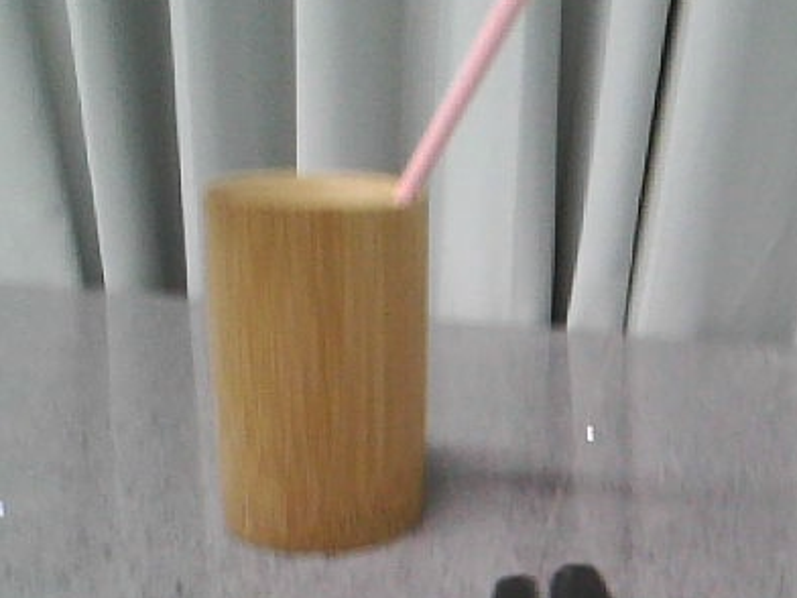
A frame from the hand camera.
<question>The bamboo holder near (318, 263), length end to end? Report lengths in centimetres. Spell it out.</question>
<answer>fifteen centimetres</answer>
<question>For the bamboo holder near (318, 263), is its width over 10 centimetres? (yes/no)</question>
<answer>no</answer>
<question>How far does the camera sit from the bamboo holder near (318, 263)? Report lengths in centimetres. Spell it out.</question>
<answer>thirty-four centimetres</answer>
